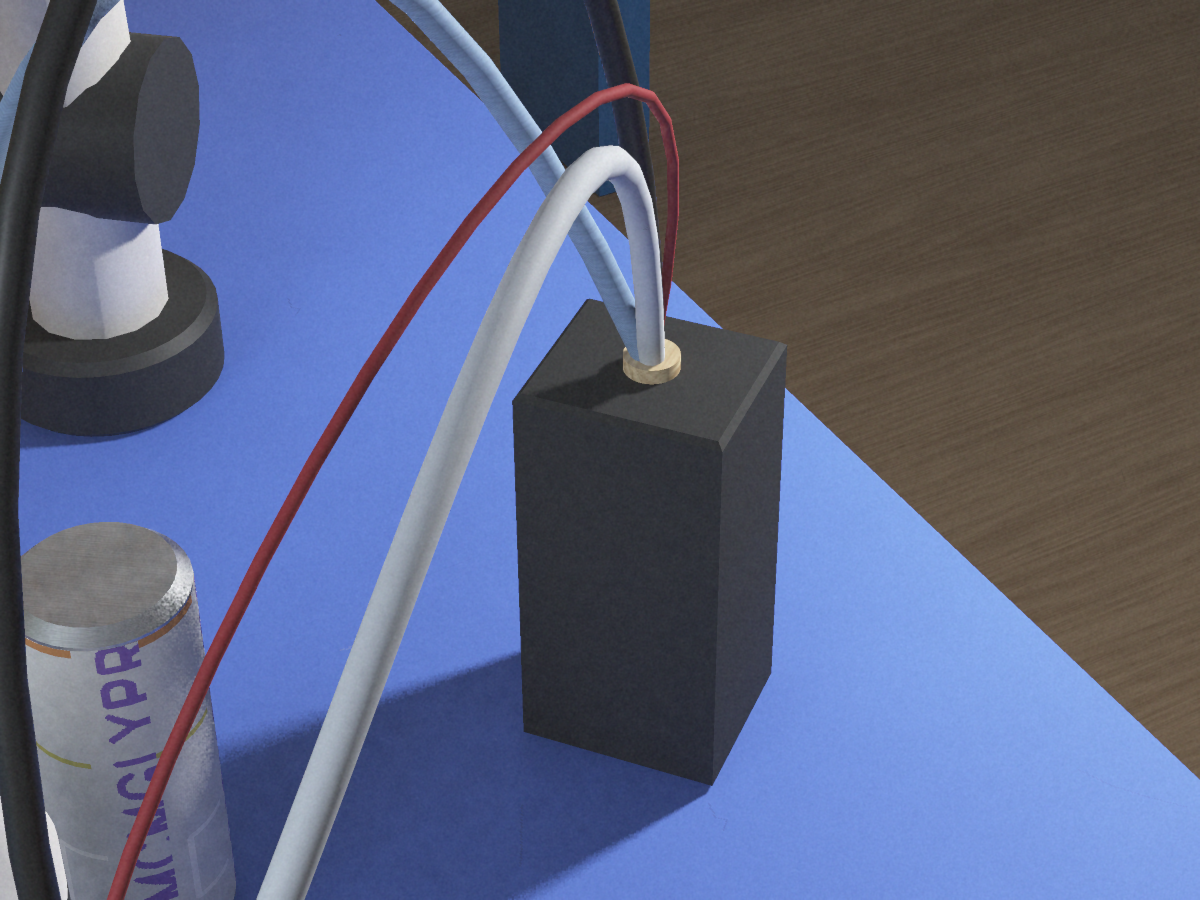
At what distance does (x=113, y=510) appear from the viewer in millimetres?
931

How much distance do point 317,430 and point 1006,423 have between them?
3.666 ft

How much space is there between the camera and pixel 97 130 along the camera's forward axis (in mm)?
891

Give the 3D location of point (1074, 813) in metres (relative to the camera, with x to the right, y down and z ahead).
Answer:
(0.152, 0.117, 0.807)

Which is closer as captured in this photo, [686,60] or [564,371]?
[564,371]

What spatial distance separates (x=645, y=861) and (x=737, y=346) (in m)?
0.165

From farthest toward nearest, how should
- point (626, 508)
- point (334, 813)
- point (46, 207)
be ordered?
point (46, 207) → point (626, 508) → point (334, 813)

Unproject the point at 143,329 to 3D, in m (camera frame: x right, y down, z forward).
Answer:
(-0.175, -0.046, 0.962)

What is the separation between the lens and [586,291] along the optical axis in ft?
3.421

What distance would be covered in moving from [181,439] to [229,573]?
0.084 metres

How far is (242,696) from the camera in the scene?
2.796 ft

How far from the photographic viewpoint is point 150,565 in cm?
70.0

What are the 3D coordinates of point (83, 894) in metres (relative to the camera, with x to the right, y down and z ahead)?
(-0.153, 0.132, 0.744)

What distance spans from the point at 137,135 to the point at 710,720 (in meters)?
0.296

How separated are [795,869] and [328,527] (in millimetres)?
233

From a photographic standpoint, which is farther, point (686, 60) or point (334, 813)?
point (686, 60)

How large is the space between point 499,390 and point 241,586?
50.3cm

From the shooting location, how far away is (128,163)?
2.931 ft

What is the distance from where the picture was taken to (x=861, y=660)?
86.4 cm

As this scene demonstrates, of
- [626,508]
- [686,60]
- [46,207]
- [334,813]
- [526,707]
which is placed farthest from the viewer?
[686,60]

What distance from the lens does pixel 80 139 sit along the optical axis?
893 millimetres

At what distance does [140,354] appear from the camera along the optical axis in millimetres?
950
